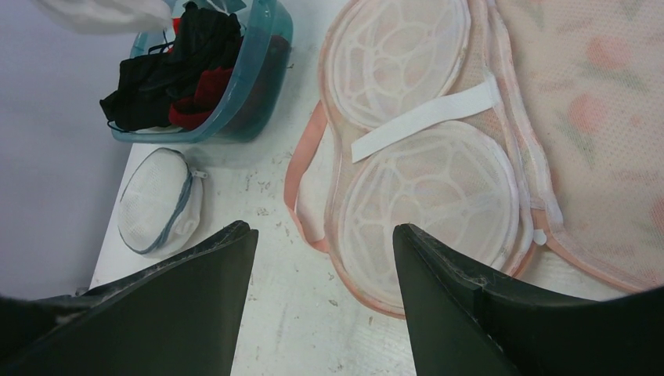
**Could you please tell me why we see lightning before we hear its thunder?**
Light travels much faster through air than sound does.

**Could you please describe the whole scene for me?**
A peach-coloured mesh item with round white mesh panels and a white strap lies spread out on a pale, speckled surface. A teal see-through container holding black and dark red fabric stands at the upper left, with a small white pouch-like item with dark trim near it. Two dark gripper fingers reach in from the bottom, and something pale and blurry shows at the top left.

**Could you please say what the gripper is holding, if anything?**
Nothing, it seems to be empty.

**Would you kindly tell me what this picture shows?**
It shows a robot gripper's dark fingers above a light surface with a peach mesh item, a small white pouch-like item and a teal container of fabric.

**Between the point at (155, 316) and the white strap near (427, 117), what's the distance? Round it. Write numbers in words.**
Ten inches

